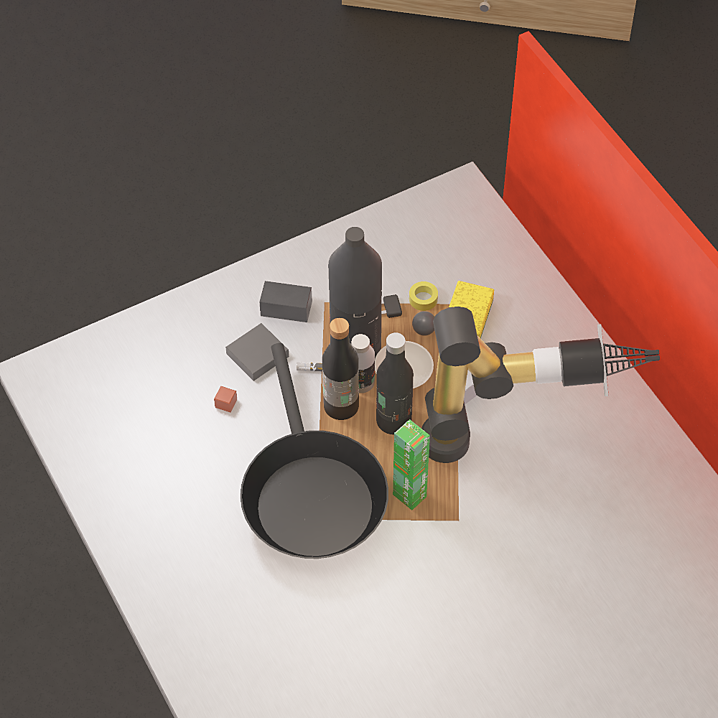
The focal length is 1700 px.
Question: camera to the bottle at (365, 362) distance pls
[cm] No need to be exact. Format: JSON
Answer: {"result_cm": 284}

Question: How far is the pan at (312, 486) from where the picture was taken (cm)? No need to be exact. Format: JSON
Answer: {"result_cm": 280}

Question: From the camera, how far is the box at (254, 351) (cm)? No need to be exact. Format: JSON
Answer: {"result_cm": 293}

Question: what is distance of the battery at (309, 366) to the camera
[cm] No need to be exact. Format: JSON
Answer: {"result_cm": 292}

